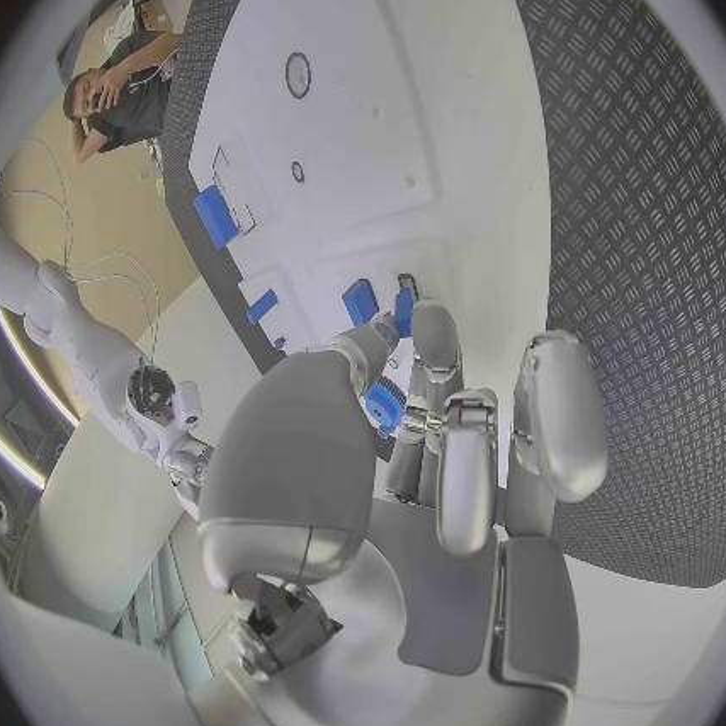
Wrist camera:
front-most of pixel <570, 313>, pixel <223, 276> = pixel <570, 313>
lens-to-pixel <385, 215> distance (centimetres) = 11.4
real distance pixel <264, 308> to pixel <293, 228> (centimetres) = 9.4
